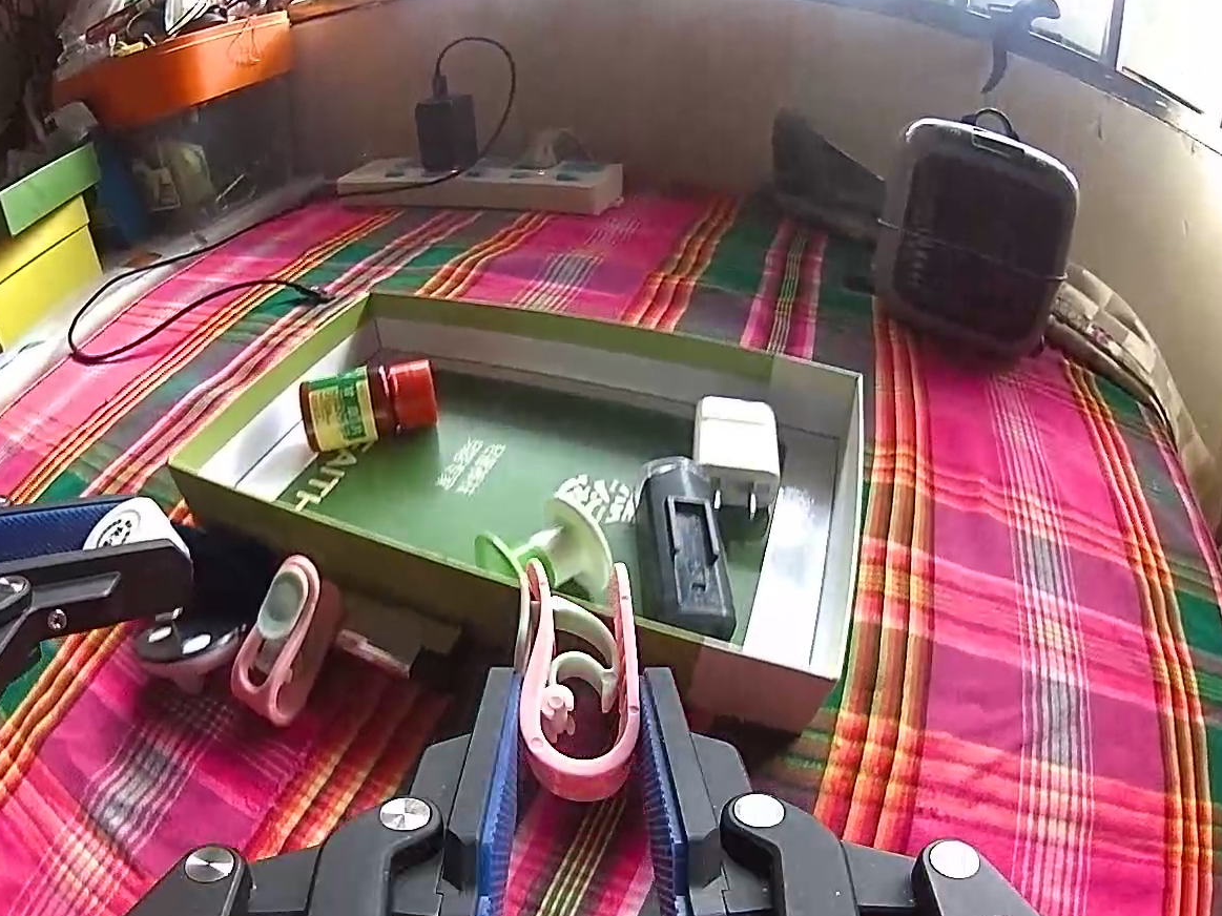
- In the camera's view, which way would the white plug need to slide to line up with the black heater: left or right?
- Right.
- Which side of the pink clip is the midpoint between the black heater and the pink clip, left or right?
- Right.
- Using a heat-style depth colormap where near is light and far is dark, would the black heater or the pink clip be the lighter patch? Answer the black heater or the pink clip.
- The pink clip.
